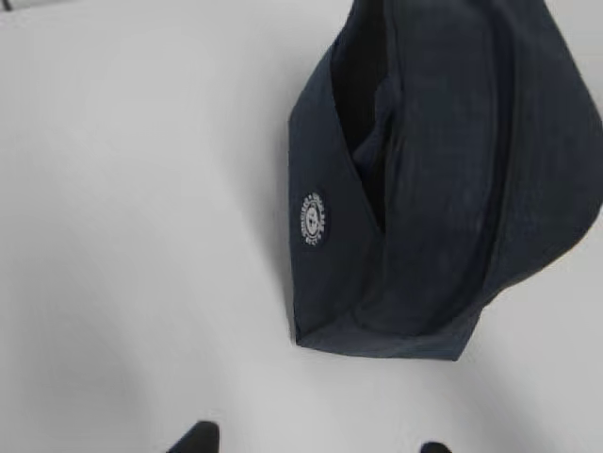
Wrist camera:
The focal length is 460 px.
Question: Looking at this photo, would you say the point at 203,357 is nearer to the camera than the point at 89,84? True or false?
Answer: True

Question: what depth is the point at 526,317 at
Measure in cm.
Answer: ~37.2 centimeters

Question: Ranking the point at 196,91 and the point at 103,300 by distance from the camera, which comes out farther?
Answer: The point at 196,91

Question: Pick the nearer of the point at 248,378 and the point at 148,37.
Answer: The point at 248,378

